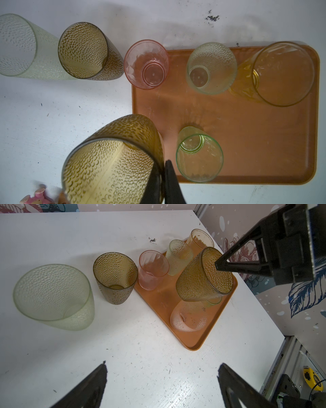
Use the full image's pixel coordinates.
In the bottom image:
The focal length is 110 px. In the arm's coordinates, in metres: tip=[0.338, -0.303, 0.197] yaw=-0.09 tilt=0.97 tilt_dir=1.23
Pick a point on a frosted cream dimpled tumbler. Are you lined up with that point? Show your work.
Frosted cream dimpled tumbler: at (188, 318)
Going straight down, the gripper lands at: (131, 366)
Gap right in the image ~ 0.101 m
Gap up in the image ~ 0.085 m
Image right, in the arm's axes = (cos(yaw), sin(yaw)) = (cos(-0.09), sin(-0.09)) = (0.996, -0.090)
Image up, in the arm's axes = (-sin(yaw), cos(yaw)) = (0.090, 0.996)
Move = gap right * image right + gap up * image up = 0.101 * (0.996, -0.090) + 0.085 * (0.090, 0.996) = (0.108, 0.076) m
Target = tip + move = (0.338, -0.303) + (0.108, 0.076) = (0.446, -0.227) m
Distance to move = sqrt(0.108**2 + 0.076**2) = 0.132 m
Lined up (within 0.02 m)? 0.132 >= 0.02, so no
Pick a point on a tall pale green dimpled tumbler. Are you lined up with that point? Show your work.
Tall pale green dimpled tumbler: at (53, 295)
Going straight down, the gripper lands at: (131, 366)
Gap right in the image ~ -0.151 m
Gap up in the image ~ 0.101 m
Image right, in the arm's axes = (cos(yaw), sin(yaw)) = (cos(-0.09), sin(-0.09)) = (0.996, -0.090)
Image up, in the arm's axes = (-sin(yaw), cos(yaw)) = (0.090, 0.996)
Move = gap right * image right + gap up * image up = -0.151 * (0.996, -0.090) + 0.101 * (0.090, 0.996) = (-0.141, 0.114) m
Target = tip + move = (0.338, -0.303) + (-0.141, 0.114) = (0.197, -0.189) m
Distance to move = sqrt((-0.141)**2 + 0.114**2) = 0.181 m
Lined up (within 0.02 m)? 0.181 >= 0.02, so no
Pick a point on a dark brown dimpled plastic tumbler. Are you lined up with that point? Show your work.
Dark brown dimpled plastic tumbler: at (202, 274)
Going straight down, the gripper lands at: (131, 366)
Gap right in the image ~ 0.059 m
Gap up in the image ~ 0.104 m
Image right, in the arm's axes = (cos(yaw), sin(yaw)) = (cos(-0.09), sin(-0.09)) = (0.996, -0.090)
Image up, in the arm's axes = (-sin(yaw), cos(yaw)) = (0.090, 0.996)
Move = gap right * image right + gap up * image up = 0.059 * (0.996, -0.090) + 0.104 * (0.090, 0.996) = (0.068, 0.098) m
Target = tip + move = (0.338, -0.303) + (0.068, 0.098) = (0.406, -0.205) m
Distance to move = sqrt(0.068**2 + 0.098**2) = 0.119 m
Lined up (within 0.02 m)? 0.119 >= 0.02, so no
